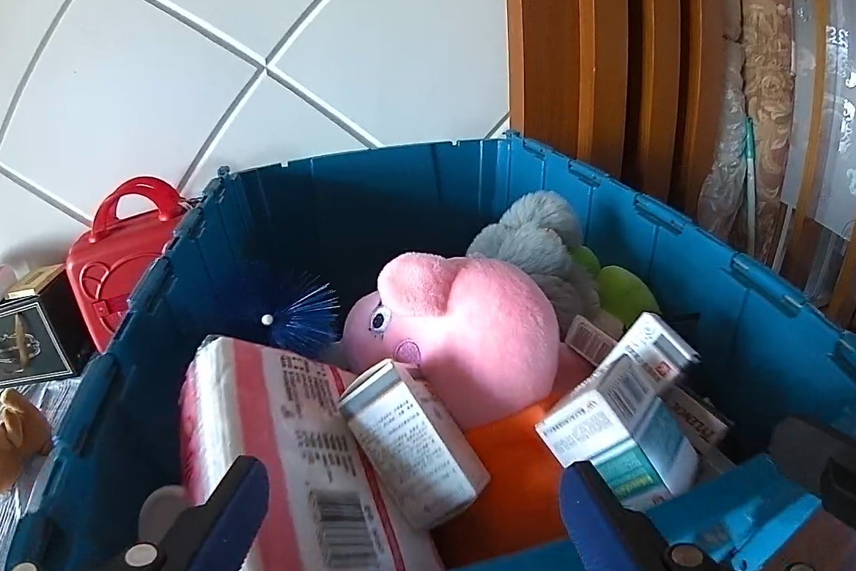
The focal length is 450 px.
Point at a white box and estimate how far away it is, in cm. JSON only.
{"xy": [425, 462], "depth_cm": 15.7}
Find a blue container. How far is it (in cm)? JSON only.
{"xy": [331, 217], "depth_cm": 57.5}
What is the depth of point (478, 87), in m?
0.73
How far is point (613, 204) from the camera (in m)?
0.35
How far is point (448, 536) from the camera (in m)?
0.17
